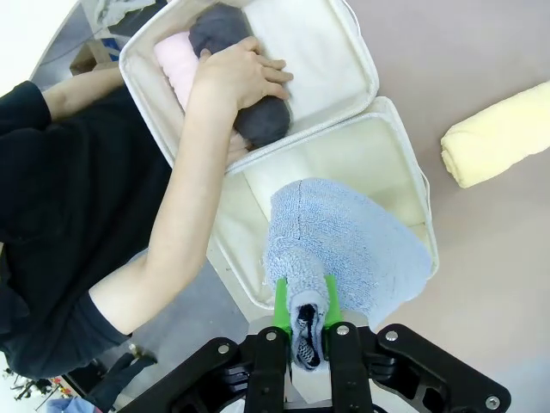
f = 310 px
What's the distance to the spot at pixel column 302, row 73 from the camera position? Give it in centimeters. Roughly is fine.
43 cm
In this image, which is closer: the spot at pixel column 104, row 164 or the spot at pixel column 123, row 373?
the spot at pixel column 104, row 164
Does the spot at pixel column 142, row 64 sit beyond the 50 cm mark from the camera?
no
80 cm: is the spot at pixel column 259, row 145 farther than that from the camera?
no
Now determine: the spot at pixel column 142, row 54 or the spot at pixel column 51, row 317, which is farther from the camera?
the spot at pixel column 142, row 54
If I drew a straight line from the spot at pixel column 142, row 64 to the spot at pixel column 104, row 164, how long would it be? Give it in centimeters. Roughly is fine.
15 cm
